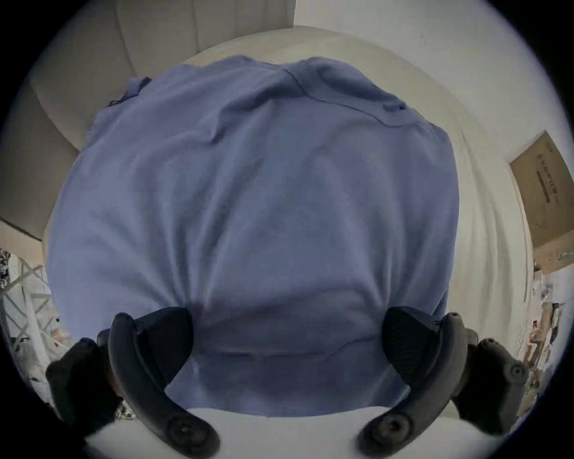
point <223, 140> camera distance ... 13.9cm
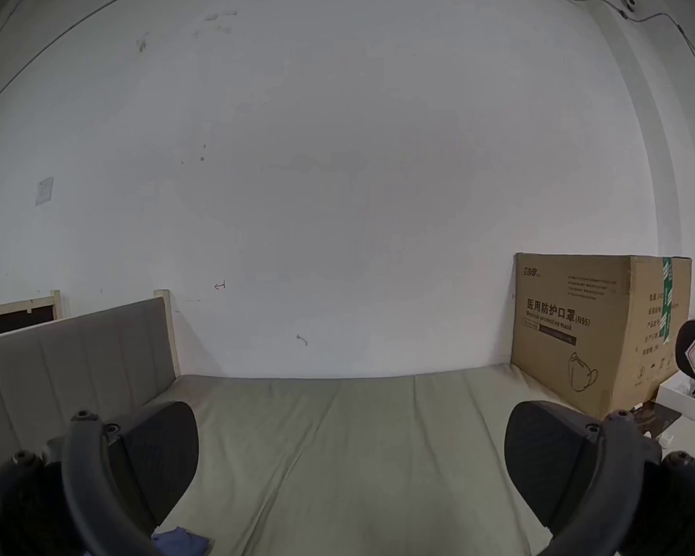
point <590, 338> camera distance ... 63.0cm
